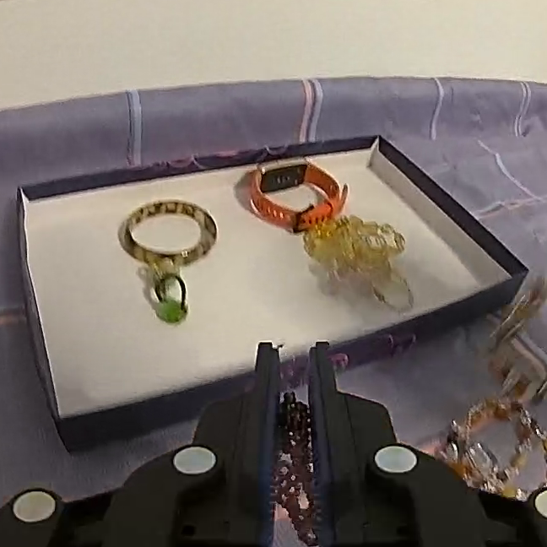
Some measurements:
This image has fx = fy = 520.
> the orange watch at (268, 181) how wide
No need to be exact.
I'd estimate 0.07 metres.
